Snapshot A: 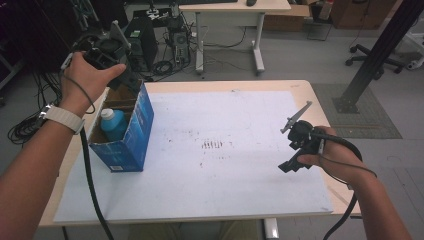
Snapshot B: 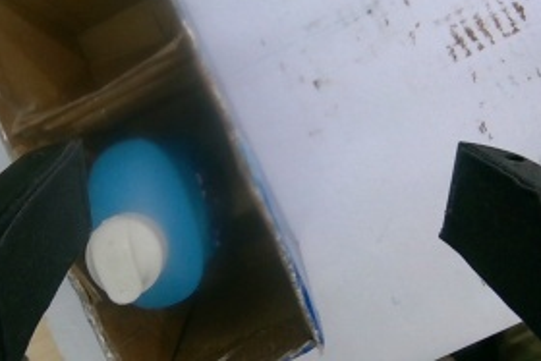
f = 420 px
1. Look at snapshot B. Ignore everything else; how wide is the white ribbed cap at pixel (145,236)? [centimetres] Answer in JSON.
{"value_cm": 3.0}
